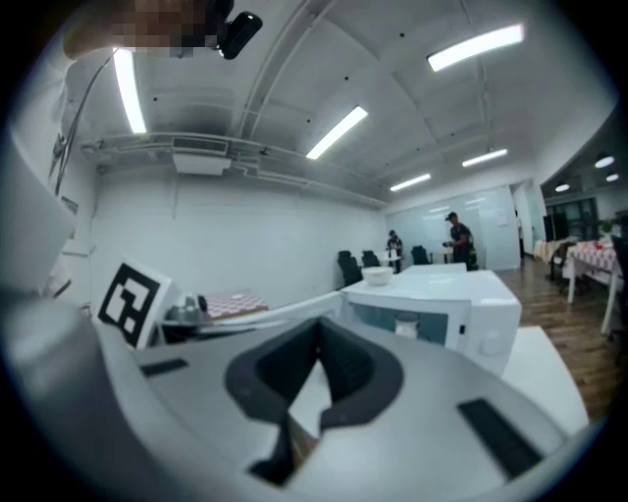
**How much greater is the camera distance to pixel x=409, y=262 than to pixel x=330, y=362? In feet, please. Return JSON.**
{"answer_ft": 15.2}

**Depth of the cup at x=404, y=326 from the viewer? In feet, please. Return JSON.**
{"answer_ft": 1.2}

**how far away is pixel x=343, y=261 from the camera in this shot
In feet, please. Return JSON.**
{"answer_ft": 10.7}

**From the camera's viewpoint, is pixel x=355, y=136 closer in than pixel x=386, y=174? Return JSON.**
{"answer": true}

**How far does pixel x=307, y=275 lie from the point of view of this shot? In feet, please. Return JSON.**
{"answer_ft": 11.4}

